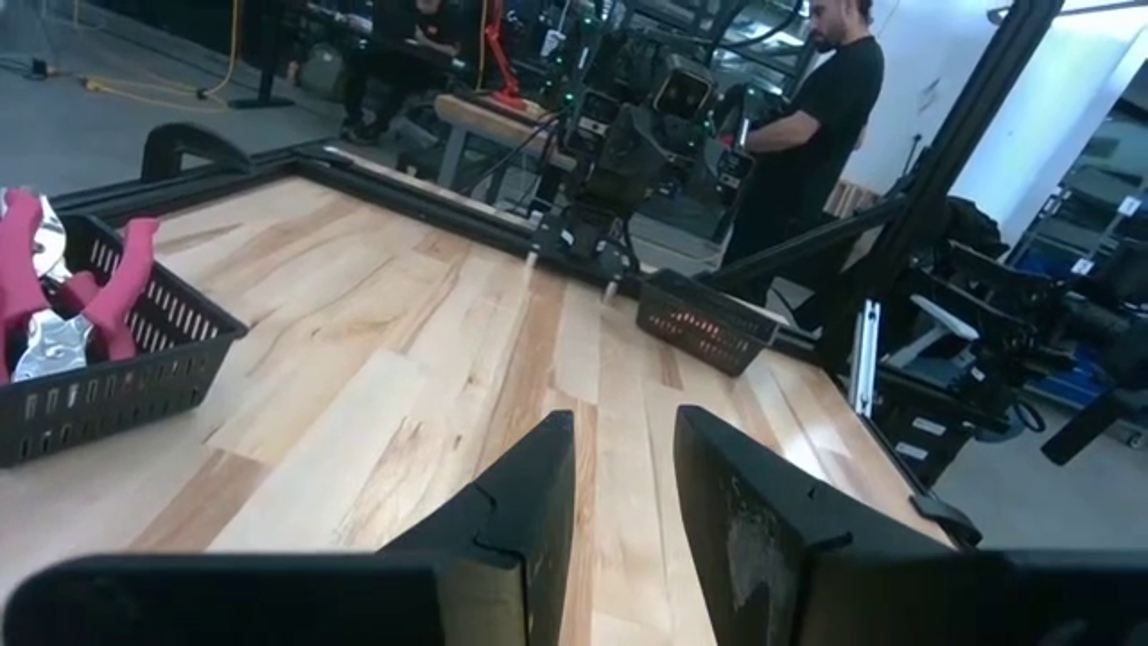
**The black slotted basket seen at (687, 314) — real length, in mm? Roughly is fine.**
Roughly 139 millimetres

**Guess how far the black slotted basket seen at (687, 314) is from the lens. In mm, please. Roughly is fine.**
Roughly 631 millimetres

